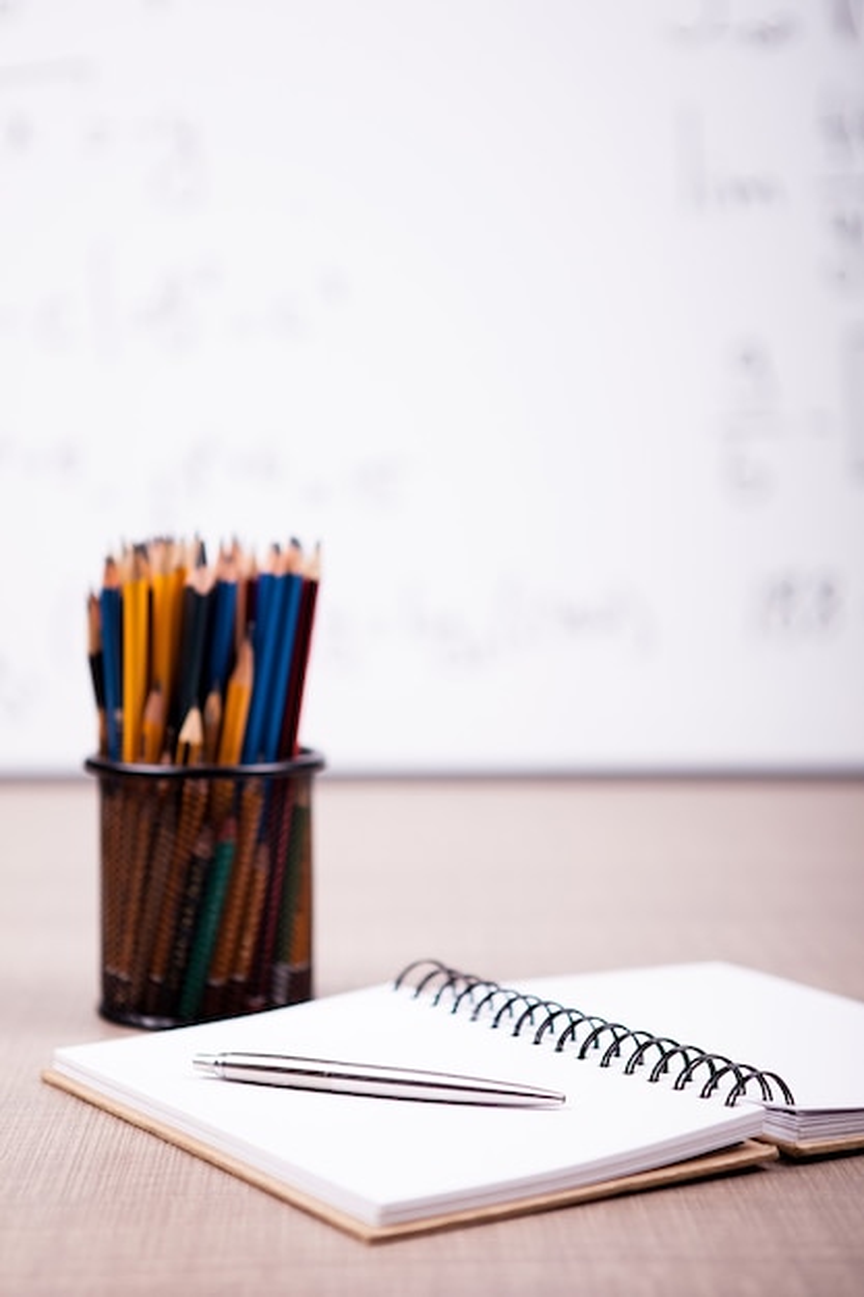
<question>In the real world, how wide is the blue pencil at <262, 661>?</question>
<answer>About 0.6 cm.</answer>
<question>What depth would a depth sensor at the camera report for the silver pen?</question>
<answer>Its depth is about 87.1 cm.</answer>
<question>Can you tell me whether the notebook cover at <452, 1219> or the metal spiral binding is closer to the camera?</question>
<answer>Closer: the notebook cover</answer>
